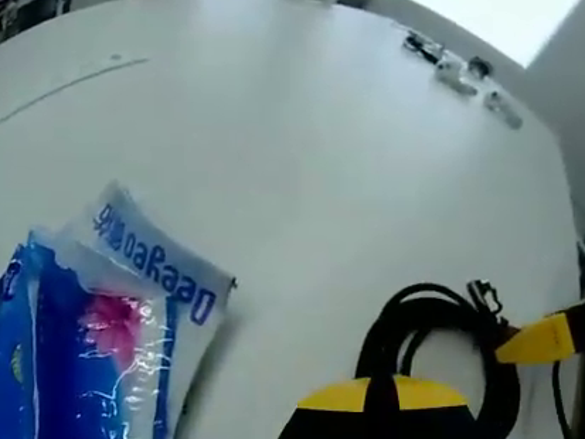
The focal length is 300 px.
**What's the extra depth of the spot at pixel (468, 65) beyond the spot at pixel (292, 299)? (in cm)**
The gap is 90.1 centimetres.

**What's the extra depth of the spot at pixel (507, 289) beyond the spot at pixel (240, 320)? (in cm)**
The gap is 5.6 centimetres.

**What's the extra depth of the spot at pixel (517, 71) beyond the spot at pixel (296, 381)? (in cm)**
The gap is 127.8 centimetres.

**From where this photo was taken, how far away is the spot at pixel (262, 119)? (in cm)**
I'd say 26.2 centimetres.

**what's the real distance the spot at pixel (262, 119) to the spot at pixel (468, 65)
(in cm)**
Close to 126.8 centimetres.

